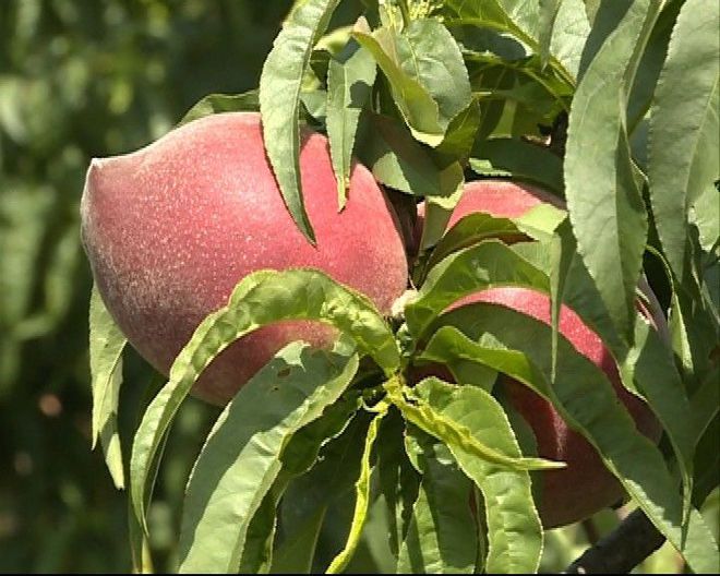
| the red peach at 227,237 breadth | 3 inches |
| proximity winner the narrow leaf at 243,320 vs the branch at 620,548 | The narrow leaf |
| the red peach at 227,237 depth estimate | 22 inches |
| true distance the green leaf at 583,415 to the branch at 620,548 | 5 inches |
